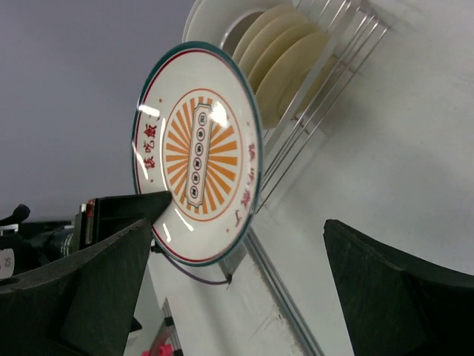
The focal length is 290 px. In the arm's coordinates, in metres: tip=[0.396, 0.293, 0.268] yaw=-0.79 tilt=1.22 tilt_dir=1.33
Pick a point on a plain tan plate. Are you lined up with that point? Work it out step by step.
Plain tan plate: at (270, 55)
Going straight down, the gripper lands at: (455, 212)
Error right in the picture ≈ -0.131 m
Error up in the picture ≈ 0.190 m
Picture right, in the arm's axes = (cos(yaw), sin(yaw)) = (cos(-0.79), sin(-0.79)) = (0.704, -0.710)
Picture up, in the arm's axes = (-sin(yaw), cos(yaw)) = (0.710, 0.704)
Move = error right × picture right + error up × picture up = -0.131 × (0.704, -0.710) + 0.190 × (0.710, 0.704) = (0.043, 0.227) m
Target = tip + move = (0.396, 0.293) + (0.043, 0.227) = (0.439, 0.520) m
Length of the move = √(0.043² + 0.227²) = 0.231 m
Lined up (within 0.02 m)? 0.231 ≥ 0.02, so no
